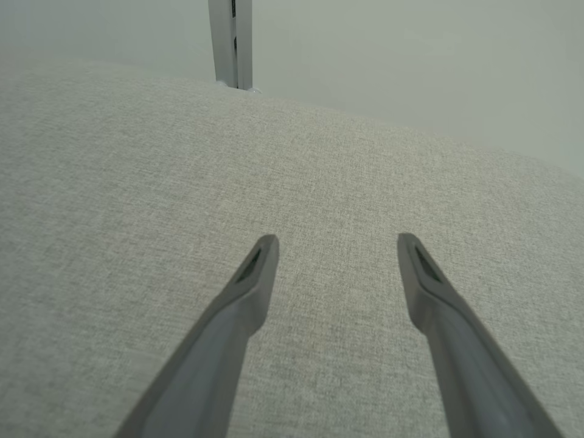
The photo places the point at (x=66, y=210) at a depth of 172 mm.
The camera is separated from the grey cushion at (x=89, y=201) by 178 mm.
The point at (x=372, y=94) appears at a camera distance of 560 mm.
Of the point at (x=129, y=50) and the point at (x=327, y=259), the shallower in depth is the point at (x=327, y=259).
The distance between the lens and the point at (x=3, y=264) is 148 mm.
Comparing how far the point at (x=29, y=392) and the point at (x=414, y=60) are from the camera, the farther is the point at (x=414, y=60).
